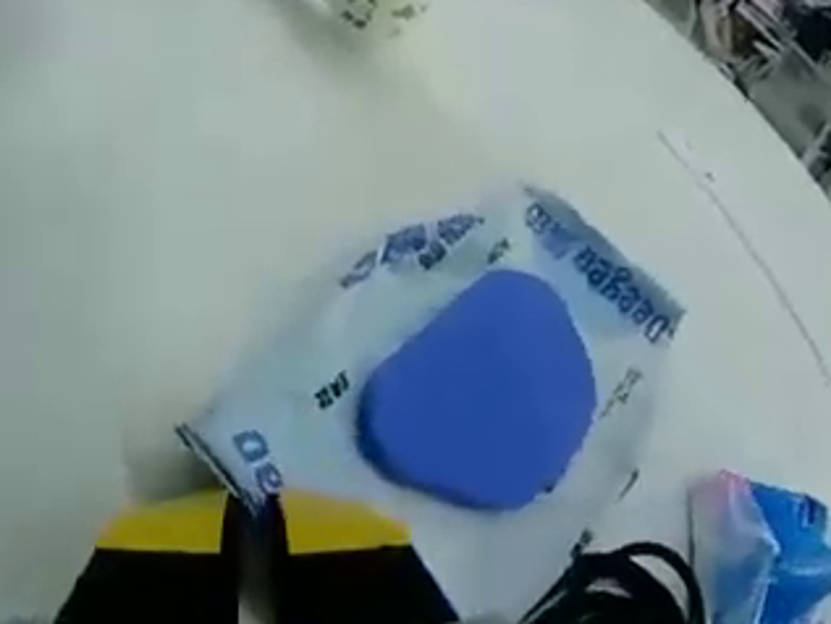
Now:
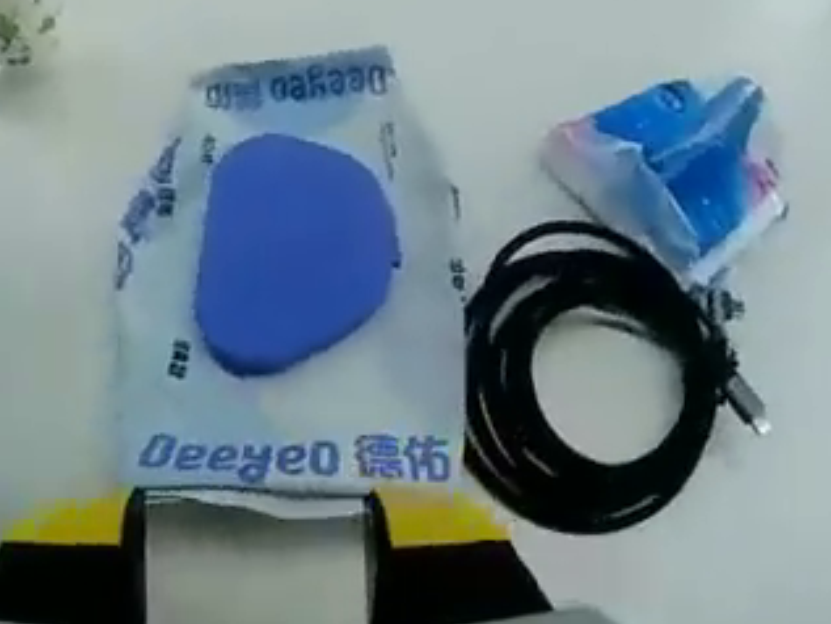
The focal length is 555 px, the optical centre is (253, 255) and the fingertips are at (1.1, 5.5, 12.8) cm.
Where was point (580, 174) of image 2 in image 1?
[709, 524]
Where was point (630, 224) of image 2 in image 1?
[710, 597]
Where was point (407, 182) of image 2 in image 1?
[610, 435]
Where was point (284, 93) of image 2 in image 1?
[585, 267]
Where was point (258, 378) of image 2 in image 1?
[377, 473]
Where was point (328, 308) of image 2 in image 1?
[475, 473]
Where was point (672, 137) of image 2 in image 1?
[792, 553]
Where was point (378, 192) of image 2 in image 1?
[587, 419]
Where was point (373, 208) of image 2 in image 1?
[572, 428]
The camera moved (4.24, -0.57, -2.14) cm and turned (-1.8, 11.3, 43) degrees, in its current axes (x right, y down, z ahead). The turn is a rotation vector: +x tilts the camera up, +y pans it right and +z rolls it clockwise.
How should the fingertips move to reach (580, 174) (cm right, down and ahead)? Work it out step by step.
Match in image 1: (709, 524)
Lens distortion: too large to triangulate
Depth by eye ~ 21.2 cm
Right of the camera ~ 14.4 cm
Down from the camera ~ -3.6 cm
From the fingertips = (right, down, depth) - fingertips = (14.4, -3.6, 21.2) - (1.1, 5.5, 12.8) = (13.3, -9.1, 8.4) cm
Is that point where the fingertips would close? no
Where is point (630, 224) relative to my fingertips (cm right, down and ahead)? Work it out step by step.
Match in image 1: (710, 597)
Lens distortion: too large to triangulate
Depth by eye ~ 19.1 cm
Right of the camera ~ 15.6 cm
Down from the camera ~ -1.3 cm
From the fingertips = (right, down, depth) - fingertips = (15.6, -1.3, 19.1) - (1.1, 5.5, 12.8) = (14.5, -6.8, 6.3) cm
Is that point where the fingertips would close? no
